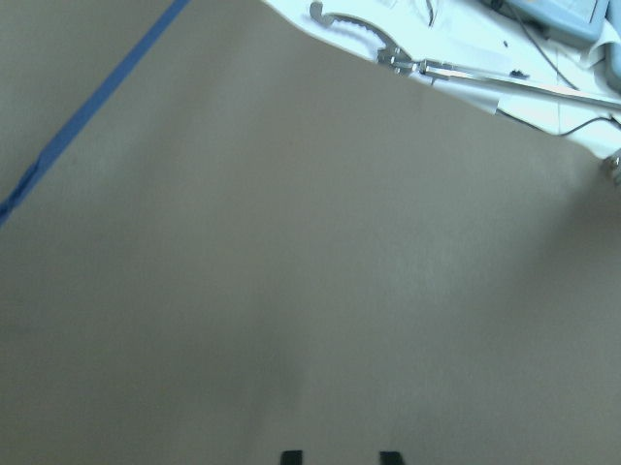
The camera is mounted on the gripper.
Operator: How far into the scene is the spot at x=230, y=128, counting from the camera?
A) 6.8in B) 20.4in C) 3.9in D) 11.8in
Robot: D
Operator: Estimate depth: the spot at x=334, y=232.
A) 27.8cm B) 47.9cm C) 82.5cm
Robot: A
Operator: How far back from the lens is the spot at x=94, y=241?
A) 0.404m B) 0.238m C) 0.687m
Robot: B
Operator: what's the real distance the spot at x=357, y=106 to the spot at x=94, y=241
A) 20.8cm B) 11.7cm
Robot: A
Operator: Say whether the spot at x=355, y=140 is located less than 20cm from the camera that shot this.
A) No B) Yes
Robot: A
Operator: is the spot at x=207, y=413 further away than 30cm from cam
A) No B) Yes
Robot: A
